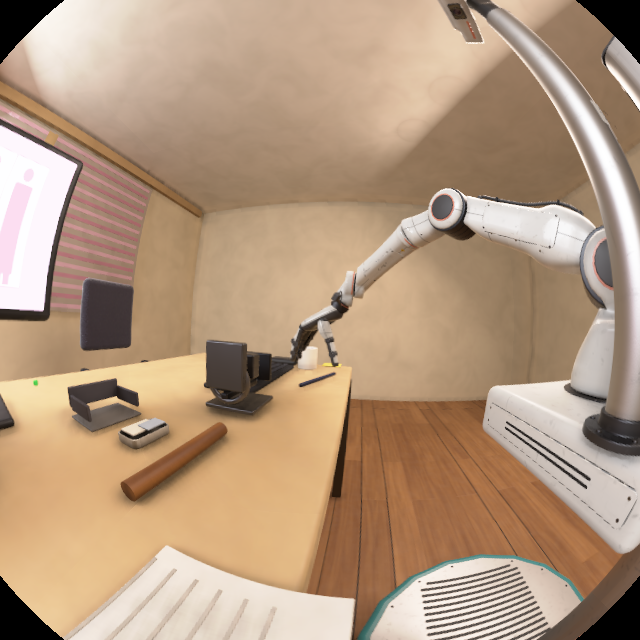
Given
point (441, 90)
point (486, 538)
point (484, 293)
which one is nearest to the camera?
point (486, 538)

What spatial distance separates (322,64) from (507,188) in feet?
8.022

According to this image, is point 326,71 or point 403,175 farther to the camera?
point 403,175

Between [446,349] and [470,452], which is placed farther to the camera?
[446,349]

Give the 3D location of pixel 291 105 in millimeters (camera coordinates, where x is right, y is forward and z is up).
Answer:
(-225, 1424, 1695)

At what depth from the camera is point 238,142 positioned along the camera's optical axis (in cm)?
186.6

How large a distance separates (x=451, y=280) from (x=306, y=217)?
2.135 metres

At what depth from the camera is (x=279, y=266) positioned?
325.4 cm

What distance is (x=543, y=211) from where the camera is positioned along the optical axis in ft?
0.822

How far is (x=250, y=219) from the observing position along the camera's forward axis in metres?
3.348

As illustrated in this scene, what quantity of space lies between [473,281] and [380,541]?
10.263 feet

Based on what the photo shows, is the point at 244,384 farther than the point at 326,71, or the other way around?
the point at 326,71

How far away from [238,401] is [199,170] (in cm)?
289.6

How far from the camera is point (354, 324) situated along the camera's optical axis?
308.1 cm

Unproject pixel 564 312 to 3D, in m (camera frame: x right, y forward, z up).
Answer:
(3.012, 1.974, 0.092)

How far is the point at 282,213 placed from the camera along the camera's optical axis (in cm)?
327.1

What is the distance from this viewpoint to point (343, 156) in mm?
2121

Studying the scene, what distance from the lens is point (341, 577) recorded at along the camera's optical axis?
0.557 meters

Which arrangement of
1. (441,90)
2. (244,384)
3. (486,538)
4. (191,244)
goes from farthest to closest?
(191,244)
(441,90)
(486,538)
(244,384)

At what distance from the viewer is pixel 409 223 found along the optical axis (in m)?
0.545

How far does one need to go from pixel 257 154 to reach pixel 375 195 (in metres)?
1.583

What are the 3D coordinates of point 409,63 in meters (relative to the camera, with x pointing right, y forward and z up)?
(0.580, 0.896, 1.663)

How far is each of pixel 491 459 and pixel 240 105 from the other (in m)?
3.343
